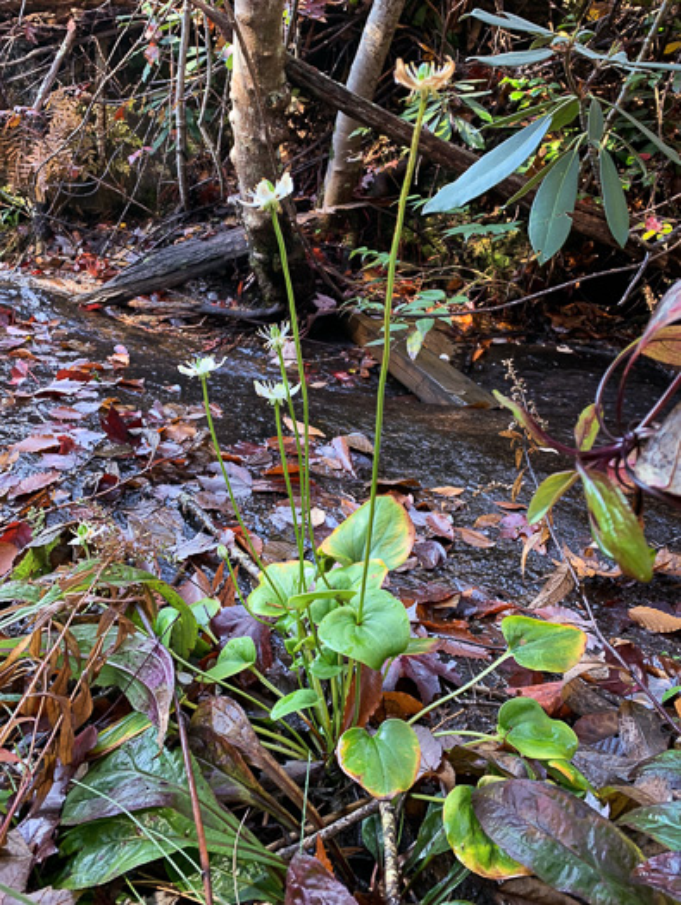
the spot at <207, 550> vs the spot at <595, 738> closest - The spot at <595, 738>
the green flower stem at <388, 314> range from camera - 42 centimetres
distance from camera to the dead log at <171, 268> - 216 centimetres
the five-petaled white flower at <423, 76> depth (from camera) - 38 centimetres
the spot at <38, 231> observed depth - 260 centimetres
